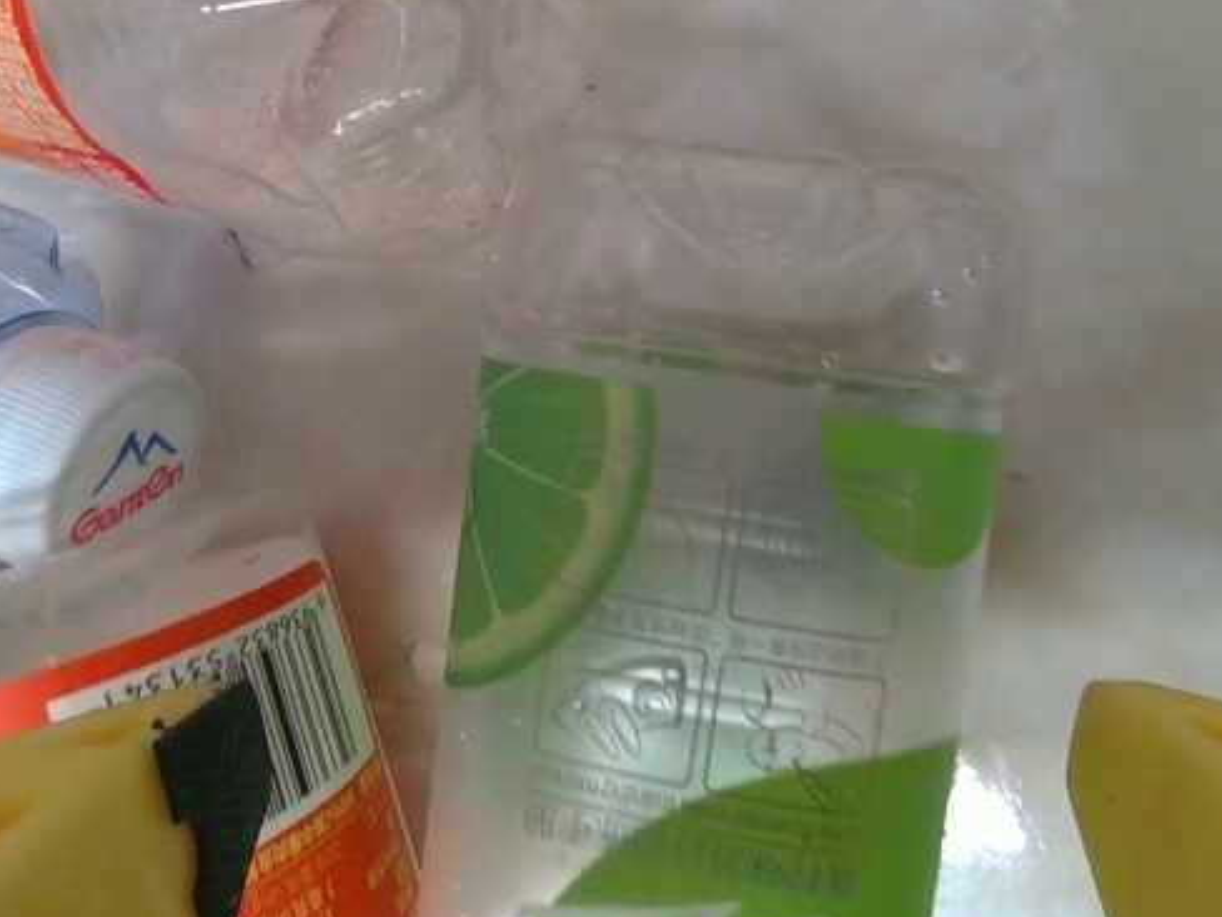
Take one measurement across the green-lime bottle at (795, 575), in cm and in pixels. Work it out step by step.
Actual size: about 5.1 cm
Endpoints: (463, 534), (977, 598)
Size in pixels = sqrt((977 - 463)^2 + (598 - 534)^2) = 518 px
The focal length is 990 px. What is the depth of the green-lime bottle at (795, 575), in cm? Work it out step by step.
Distance from the camera = focal length * actual size / size in pixels = 990 * 5.1 / 518 = 9.7 cm
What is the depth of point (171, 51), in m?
0.105
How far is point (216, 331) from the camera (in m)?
0.160
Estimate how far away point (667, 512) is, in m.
0.092
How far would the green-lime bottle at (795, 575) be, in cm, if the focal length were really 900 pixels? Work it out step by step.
Distance from the camera = focal length * actual size / size in pixels = 900 * 5.1 / 518 = 8.9 cm
